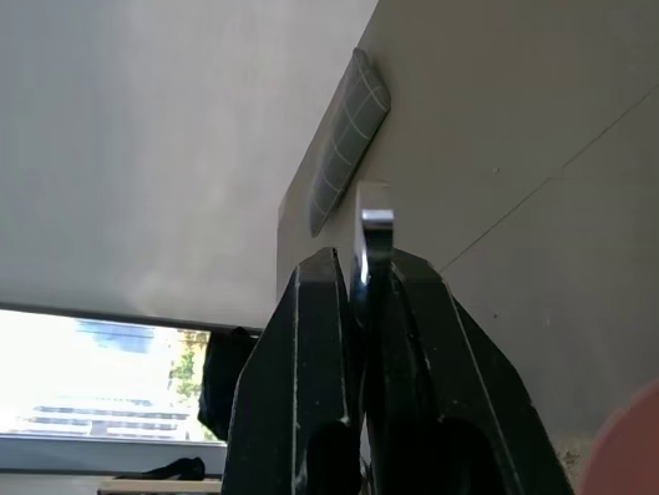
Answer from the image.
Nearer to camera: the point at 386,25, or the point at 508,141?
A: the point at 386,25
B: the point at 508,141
B: the point at 508,141
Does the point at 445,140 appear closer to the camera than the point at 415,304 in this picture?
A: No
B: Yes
A: No
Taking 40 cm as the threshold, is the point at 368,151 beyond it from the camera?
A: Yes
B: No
A: Yes
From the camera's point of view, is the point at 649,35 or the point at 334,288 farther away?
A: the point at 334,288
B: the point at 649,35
B: the point at 649,35
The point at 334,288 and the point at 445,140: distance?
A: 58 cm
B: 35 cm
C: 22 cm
B: 35 cm
